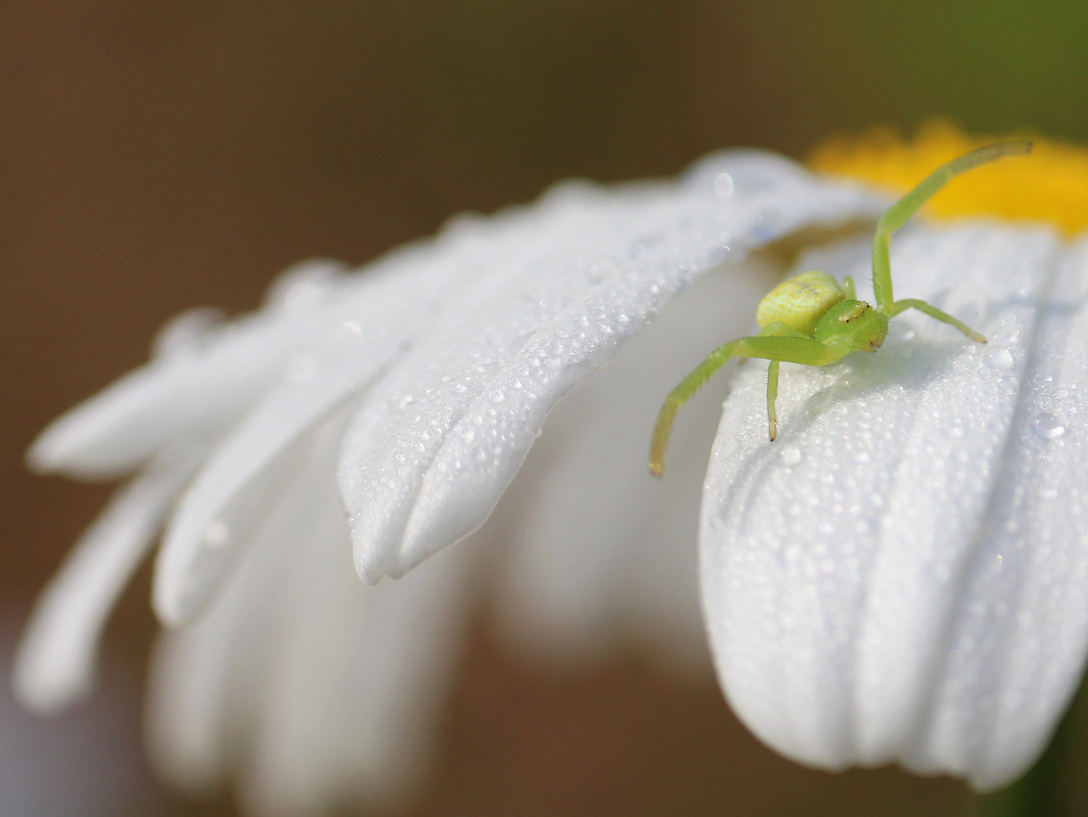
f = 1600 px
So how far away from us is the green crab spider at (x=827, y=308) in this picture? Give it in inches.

It's about 1.5 inches away.

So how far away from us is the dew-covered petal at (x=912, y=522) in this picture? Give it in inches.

It's about 1.3 inches away.

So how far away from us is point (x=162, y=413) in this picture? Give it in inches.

It's about 1.8 inches away.

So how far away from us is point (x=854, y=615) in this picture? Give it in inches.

It's about 1.3 inches away.

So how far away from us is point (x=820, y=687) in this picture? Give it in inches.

It's about 1.3 inches away.

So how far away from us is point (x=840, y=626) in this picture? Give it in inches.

It's about 1.3 inches away.

